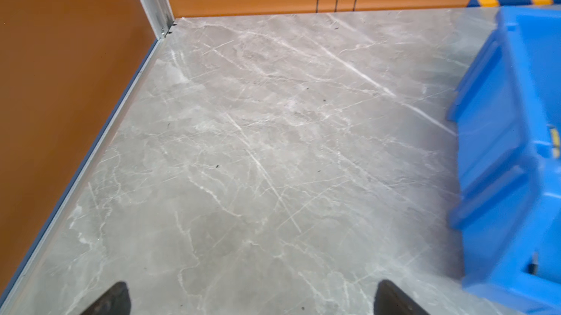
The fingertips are 15.4cm off the tabletop.
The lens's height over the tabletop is 25.9cm.
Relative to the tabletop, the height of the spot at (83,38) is 7.1cm.
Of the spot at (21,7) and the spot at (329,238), the spot at (329,238) is lower.
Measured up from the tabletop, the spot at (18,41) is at 12.1cm.
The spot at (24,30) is 12.5cm above the tabletop.
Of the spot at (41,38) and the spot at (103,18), the spot at (41,38) is higher.
